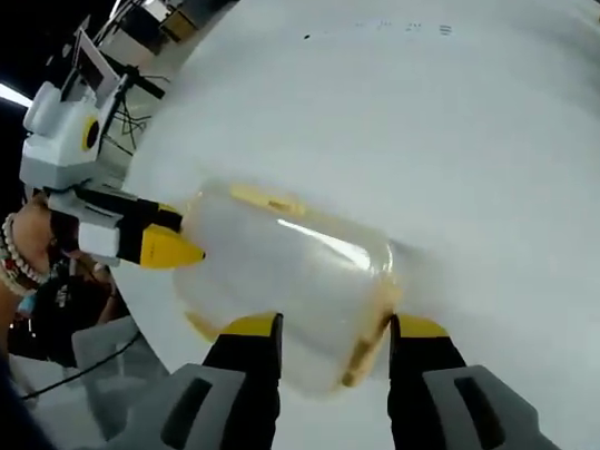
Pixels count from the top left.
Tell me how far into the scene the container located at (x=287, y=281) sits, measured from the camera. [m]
I'd estimate 0.181 m.
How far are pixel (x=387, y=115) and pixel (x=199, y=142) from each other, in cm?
Somewhere around 29.3 cm.
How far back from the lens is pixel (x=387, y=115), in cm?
Around 20.0 cm.
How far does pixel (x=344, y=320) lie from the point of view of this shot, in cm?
About 16.2 cm from the camera.
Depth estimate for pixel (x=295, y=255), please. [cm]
Depth: 18.2 cm.
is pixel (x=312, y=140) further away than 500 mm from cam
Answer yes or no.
No
